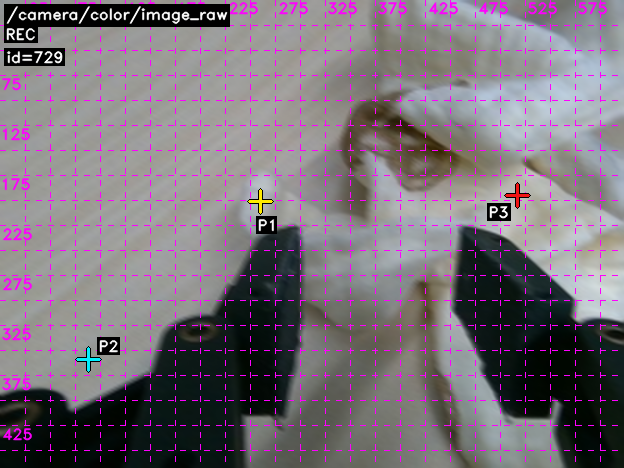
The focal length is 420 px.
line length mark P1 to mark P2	7.4 cm.
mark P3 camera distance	13.5 cm.
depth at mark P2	14.0 cm.
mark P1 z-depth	14.5 cm.
